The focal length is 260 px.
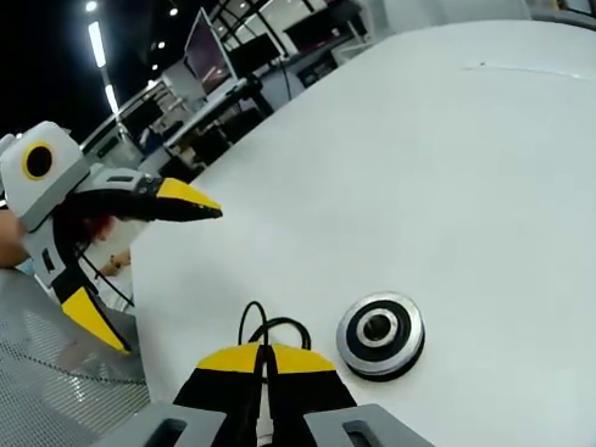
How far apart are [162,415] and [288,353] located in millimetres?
55

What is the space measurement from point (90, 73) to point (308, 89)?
3.757m

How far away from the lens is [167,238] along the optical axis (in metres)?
0.371

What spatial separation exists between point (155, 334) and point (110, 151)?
484.2 centimetres

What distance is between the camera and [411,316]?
0.346 feet

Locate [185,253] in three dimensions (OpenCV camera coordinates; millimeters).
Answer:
(-138, 39, 297)

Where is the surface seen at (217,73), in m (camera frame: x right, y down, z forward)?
(-0.214, -0.419, 0.606)

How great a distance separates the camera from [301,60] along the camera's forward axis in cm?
174.9

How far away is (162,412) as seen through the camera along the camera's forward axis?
0.146 ft

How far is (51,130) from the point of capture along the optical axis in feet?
0.367

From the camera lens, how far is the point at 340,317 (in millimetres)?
144

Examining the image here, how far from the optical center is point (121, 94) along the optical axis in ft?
11.254

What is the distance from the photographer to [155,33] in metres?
0.509

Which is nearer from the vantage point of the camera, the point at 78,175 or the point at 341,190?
the point at 78,175

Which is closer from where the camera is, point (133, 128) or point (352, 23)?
point (352, 23)

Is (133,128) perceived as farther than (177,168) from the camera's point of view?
No

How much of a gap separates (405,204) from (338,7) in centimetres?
235.0
